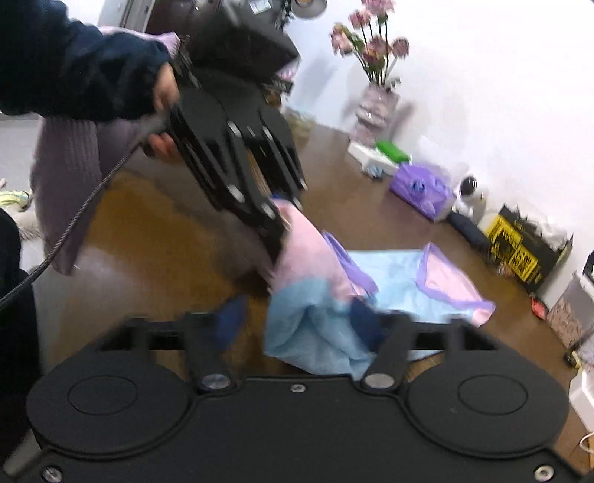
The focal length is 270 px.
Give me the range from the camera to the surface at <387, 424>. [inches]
Looks like 1.7 in.

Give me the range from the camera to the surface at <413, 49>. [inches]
Looks like 35.1 in.

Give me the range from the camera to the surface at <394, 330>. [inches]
Looks like 3.2 in.

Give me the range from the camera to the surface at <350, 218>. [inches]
Looks like 16.3 in.

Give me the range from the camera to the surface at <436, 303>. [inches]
Looks like 11.5 in.

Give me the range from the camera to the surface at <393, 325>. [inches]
Looks like 3.5 in.

